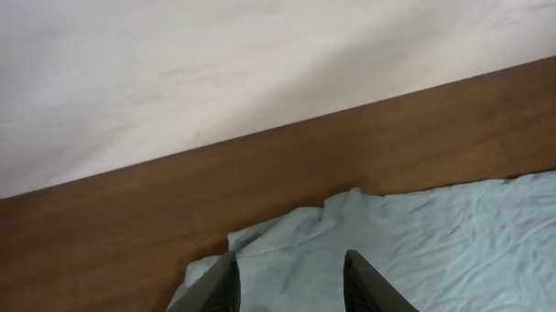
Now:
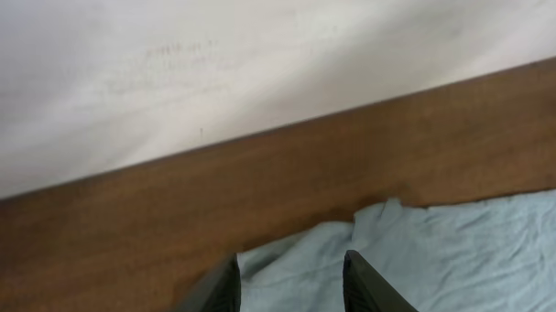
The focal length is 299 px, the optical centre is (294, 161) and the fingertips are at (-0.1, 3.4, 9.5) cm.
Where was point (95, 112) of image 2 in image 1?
[116, 118]
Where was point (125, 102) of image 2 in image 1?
[139, 111]
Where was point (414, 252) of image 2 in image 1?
[372, 231]
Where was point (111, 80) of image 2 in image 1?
[131, 94]
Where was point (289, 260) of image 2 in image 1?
[271, 237]
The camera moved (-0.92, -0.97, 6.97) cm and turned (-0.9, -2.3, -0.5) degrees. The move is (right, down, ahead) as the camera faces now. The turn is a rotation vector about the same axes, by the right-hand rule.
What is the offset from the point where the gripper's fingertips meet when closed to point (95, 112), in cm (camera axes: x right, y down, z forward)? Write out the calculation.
Match in image 1: (116, 118)
Lens distortion: small
Corrected for the turn = (116, 118) rotated by (0.9, 2.3, 0.5) degrees = (132, 113)
Disparity in x = 132 - 95 = 37 px
Pixels from centre = 132 - 294 = -162 px
Depth = (focal length * move right - pixels from centre * move ahead) / disparity = (299 * (-0.92) - (-162) * 6.97) / 37 = (-275.08 - (-1129.14)) / 37 = 854.06 / 37 = 23.1 cm
Right of the camera: about -15.5 cm
Down from the camera: about -3.9 cm
From the fingertips = (right, down, depth) - fingertips = (-15.5, -3.9, 23.1) - (-0.1, 3.4, 9.5) = (-15.4, -7.3, 13.6) cm
If I closed now, would that point be between the fingertips? no
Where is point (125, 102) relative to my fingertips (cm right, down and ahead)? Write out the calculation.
Match in image 1: (139, 111)
Lens distortion: small
Corrected for the turn = (139, 111) rotated by (0.9, 2.3, 0.5) degrees = (154, 106)
Disparity in x = 154 - 125 = 29 px
Pixels from centre = 154 - 294 = -140 px
Depth = (focal length * move right - pixels from centre * move ahead) / disparity = (299 * (-0.92) - (-140) * 6.97) / 29 = (-275.08 - (-975.8)) / 29 = 700.72 / 29 = 24.2 cm
Right of the camera: about -13.8 cm
Down from the camera: about -4.9 cm
From the fingertips = (right, down, depth) - fingertips = (-13.8, -4.9, 24.2) - (-0.1, 3.4, 9.5) = (-13.7, -8.3, 14.7) cm
If I closed now, would that point be between the fingertips? no
